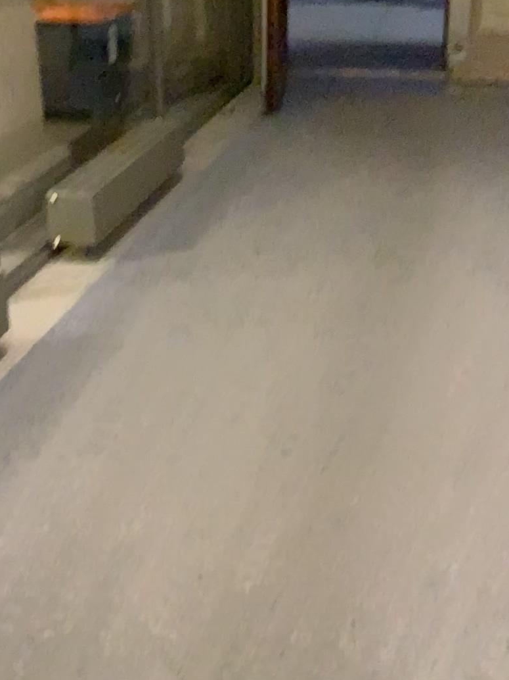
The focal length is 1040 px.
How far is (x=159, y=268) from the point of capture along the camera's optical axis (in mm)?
3792

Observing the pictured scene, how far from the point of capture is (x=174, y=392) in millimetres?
3007

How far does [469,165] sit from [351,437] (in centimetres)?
237

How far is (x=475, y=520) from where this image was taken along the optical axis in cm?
249

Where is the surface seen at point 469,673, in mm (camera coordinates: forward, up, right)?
(2081, -625, 407)

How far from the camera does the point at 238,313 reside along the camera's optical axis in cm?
346

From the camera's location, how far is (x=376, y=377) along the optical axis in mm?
3090

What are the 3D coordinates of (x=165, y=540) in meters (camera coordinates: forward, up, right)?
(2.43, -0.45, -0.20)

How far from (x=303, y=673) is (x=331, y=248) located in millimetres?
2114

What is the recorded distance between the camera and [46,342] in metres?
3.28

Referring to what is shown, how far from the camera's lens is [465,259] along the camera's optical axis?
385 centimetres

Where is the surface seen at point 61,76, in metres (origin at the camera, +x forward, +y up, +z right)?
(4.69, 1.21, -0.89)

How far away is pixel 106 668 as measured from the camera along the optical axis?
2.08m

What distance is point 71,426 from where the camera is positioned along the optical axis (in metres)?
2.84
